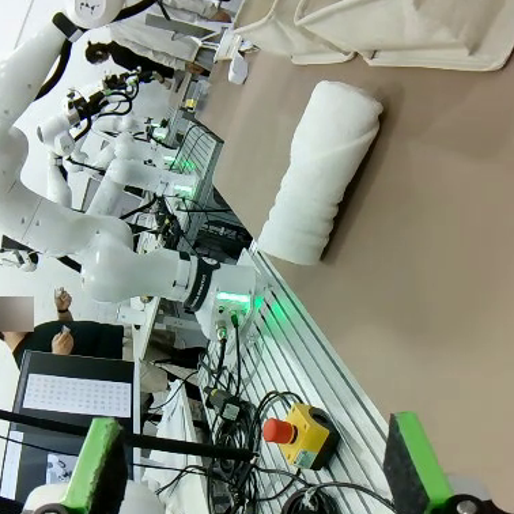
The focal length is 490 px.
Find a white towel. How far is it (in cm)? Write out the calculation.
Location: (321, 167)
Edges: (280, 259), (356, 87)
Size in pixels = sqrt((356 - 280)^2 + (259 - 87)^2) = 188 px
Actual size: about 21.9 cm
Distance = focal length * actual size / size in pixels = 490 * 21.9 / 188 = 57.1 cm
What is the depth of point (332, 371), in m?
0.78
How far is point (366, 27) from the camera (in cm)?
43.0
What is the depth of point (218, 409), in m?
1.11
